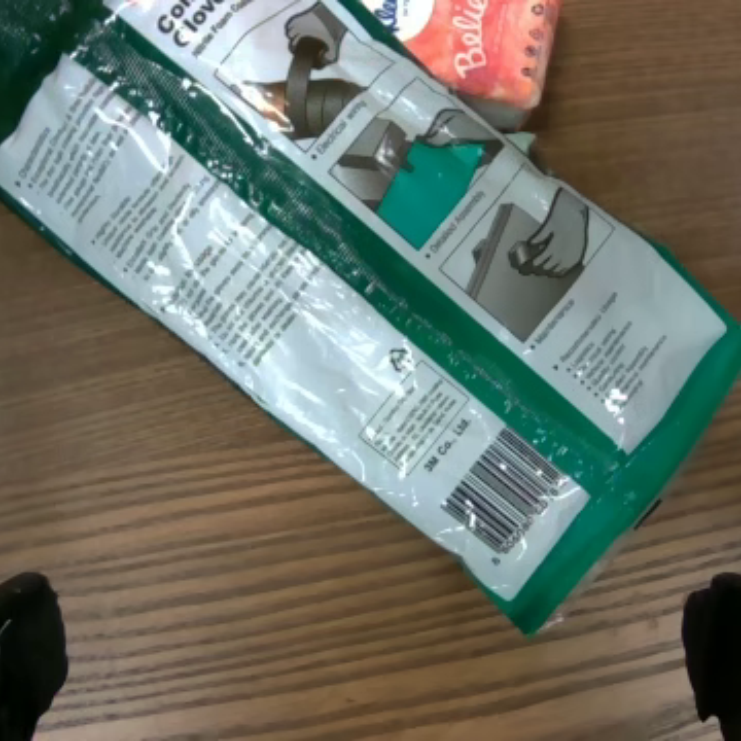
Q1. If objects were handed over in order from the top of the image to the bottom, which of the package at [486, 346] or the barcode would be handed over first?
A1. the package

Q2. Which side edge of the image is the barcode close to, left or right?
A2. right

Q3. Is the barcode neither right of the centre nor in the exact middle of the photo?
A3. no

